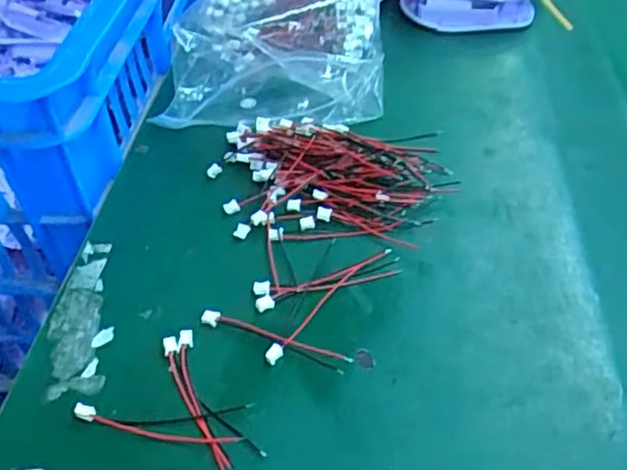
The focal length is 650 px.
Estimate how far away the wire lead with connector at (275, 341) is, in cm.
28.1
